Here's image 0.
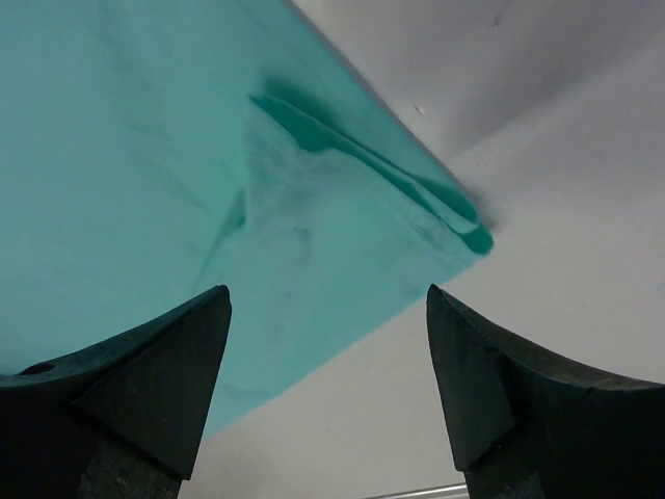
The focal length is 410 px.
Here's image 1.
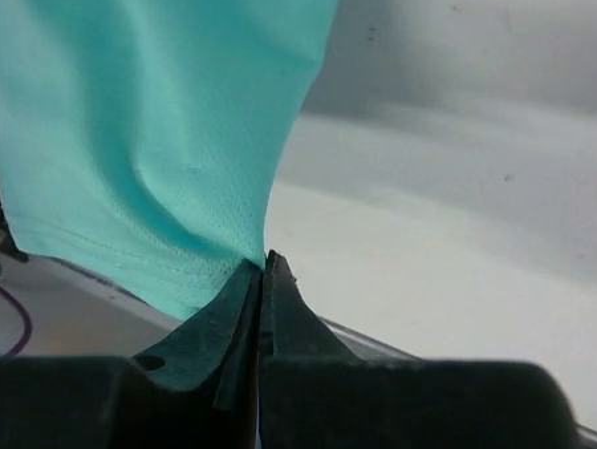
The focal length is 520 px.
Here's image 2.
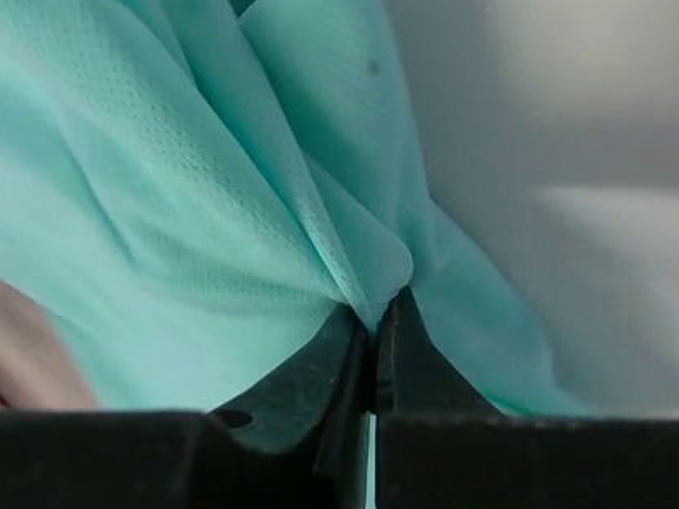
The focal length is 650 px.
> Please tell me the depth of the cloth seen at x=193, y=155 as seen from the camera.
13.8 cm
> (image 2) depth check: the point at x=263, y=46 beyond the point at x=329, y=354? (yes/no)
yes
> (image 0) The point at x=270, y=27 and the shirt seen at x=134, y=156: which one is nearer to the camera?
the point at x=270, y=27
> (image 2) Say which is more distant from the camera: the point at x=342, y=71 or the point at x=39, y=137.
the point at x=39, y=137
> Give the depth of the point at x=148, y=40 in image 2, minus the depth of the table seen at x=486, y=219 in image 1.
-8.3 cm
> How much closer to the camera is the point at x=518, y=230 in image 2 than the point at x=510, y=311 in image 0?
7.1 cm
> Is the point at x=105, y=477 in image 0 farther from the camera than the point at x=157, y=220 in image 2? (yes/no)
no
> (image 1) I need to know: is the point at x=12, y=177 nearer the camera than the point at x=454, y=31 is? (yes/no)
no
